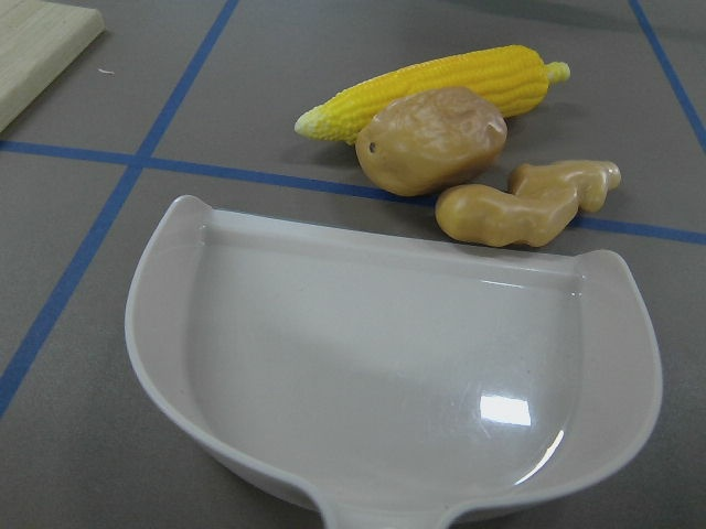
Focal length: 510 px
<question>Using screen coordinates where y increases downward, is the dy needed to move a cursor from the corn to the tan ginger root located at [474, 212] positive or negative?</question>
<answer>Positive</answer>
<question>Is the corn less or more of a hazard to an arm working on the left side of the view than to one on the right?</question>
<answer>Less</answer>
